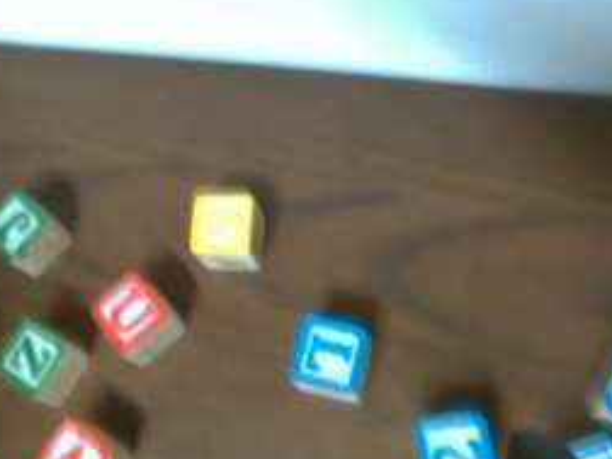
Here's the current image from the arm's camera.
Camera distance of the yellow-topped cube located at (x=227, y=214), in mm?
About 387 millimetres from the camera.
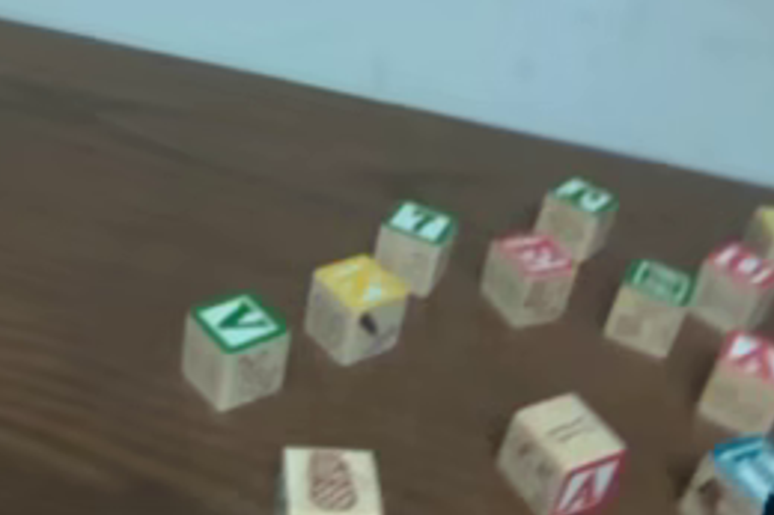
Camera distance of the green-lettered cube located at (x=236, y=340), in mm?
About 369 millimetres from the camera.
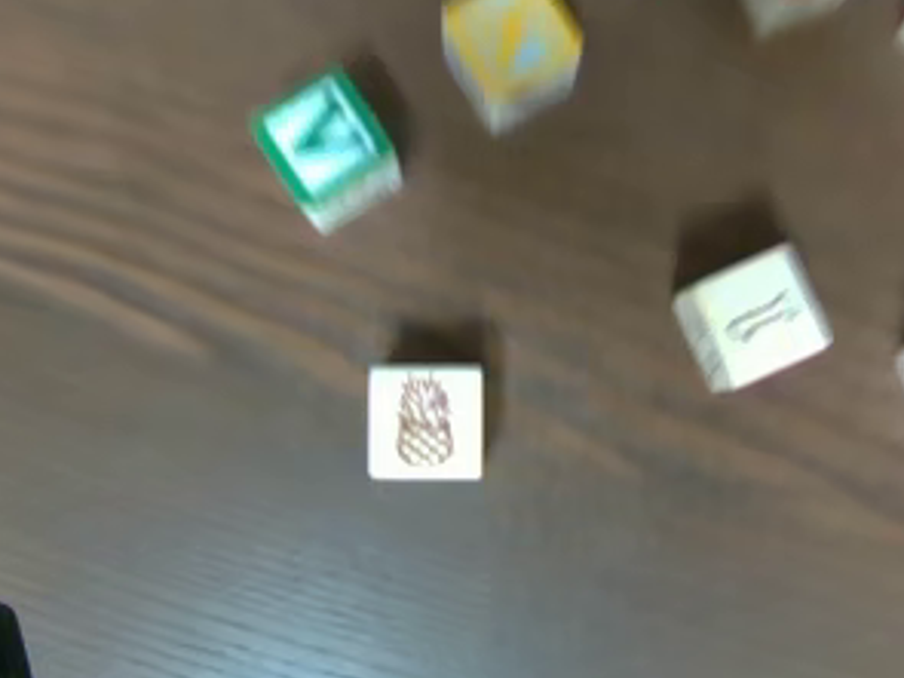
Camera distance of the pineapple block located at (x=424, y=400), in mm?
About 268 millimetres from the camera.
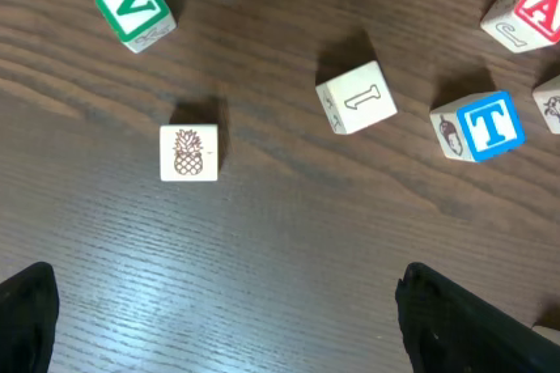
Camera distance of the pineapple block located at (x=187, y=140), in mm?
About 224 millimetres from the camera.
